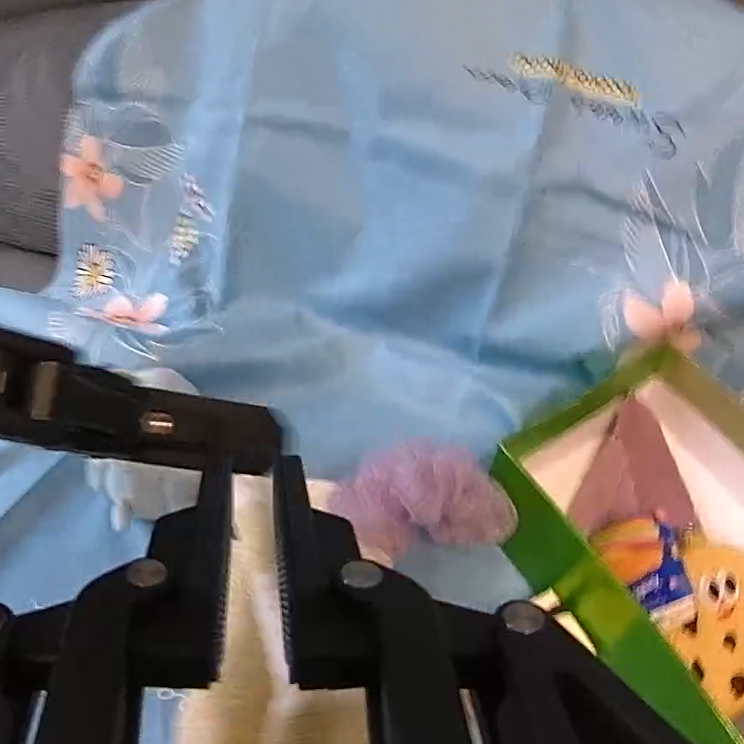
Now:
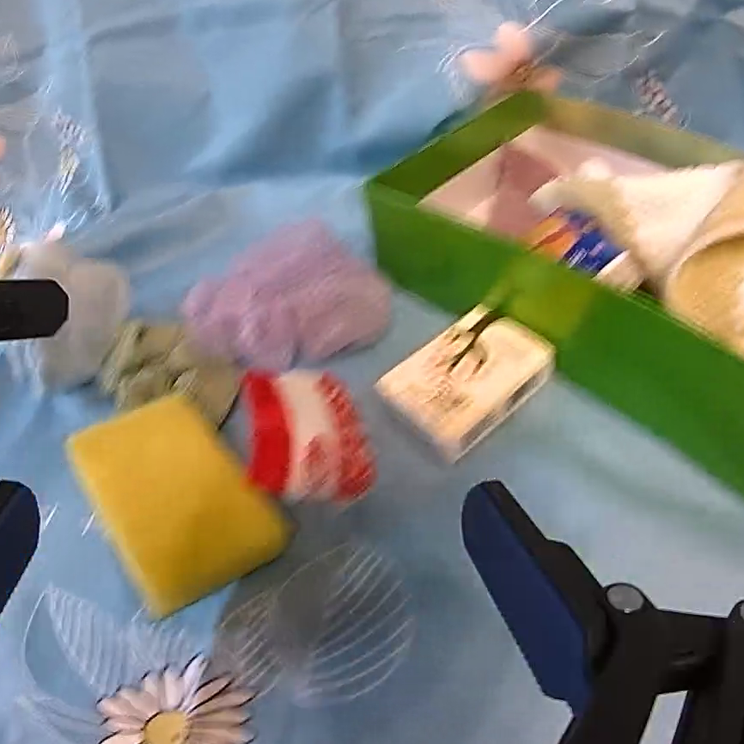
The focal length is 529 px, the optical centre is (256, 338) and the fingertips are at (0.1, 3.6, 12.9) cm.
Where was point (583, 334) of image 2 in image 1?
[622, 645]
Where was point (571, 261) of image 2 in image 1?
[647, 587]
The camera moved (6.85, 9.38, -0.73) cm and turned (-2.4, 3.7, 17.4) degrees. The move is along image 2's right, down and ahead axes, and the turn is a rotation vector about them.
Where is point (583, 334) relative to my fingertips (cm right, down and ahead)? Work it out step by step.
Same point in image 1: (622, 645)
Lens distortion: too large to triangulate
Estimated depth ≈ 20.6 cm
Right of the camera ≈ 14.8 cm
Down from the camera ≈ -0.2 cm
From the fingertips = (right, down, depth) − fingertips = (14.8, -0.2, 20.6) − (0.1, 3.6, 12.9) = (14.7, -3.8, 7.7) cm
Between the fingers? no
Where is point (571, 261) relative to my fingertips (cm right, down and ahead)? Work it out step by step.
Same point in image 1: (647, 587)
Lens distortion: too large to triangulate
Estimated depth ≈ 22.6 cm
Right of the camera ≈ 15.6 cm
Down from the camera ≈ -3.8 cm
From the fingertips = (right, down, depth) − fingertips = (15.6, -3.8, 22.6) − (0.1, 3.6, 12.9) = (15.5, -7.4, 9.7) cm
Between the fingers? no
